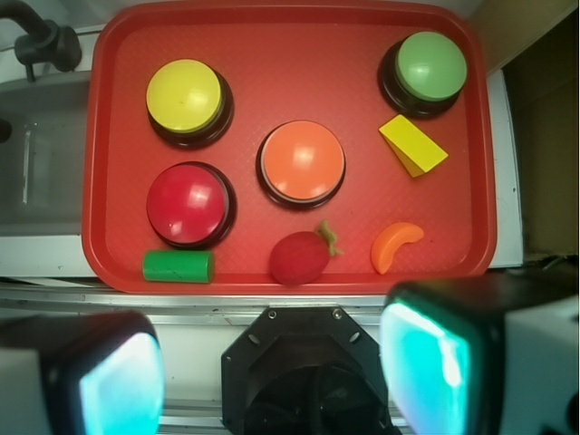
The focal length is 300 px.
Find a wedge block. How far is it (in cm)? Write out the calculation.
Position in the image: (412, 144)
Edges: (396, 155), (426, 134)
Apparent span = √((426 − 396)² + (155 − 134)²) = 37 px
Real span ≈ 3.5 cm
Distance = focal length × real span / apparent span = 300 × 3.5 / 37 = 28.4 cm
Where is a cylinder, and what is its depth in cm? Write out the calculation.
Position in the image: (178, 265)
Edges: (142, 266), (213, 266)
Apparent span = 213 − 142 = 71 px
Real span ≈ 6.4 cm
Distance = focal length × real span / apparent span = 300 × 6.4 / 71 = 27.0 cm
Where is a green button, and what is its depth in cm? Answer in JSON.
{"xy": [431, 65], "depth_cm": 27.0}
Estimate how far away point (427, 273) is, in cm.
29.2
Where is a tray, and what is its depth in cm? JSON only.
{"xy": [101, 137], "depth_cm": 28.7}
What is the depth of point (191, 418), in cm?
27.2
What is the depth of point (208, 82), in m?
0.271
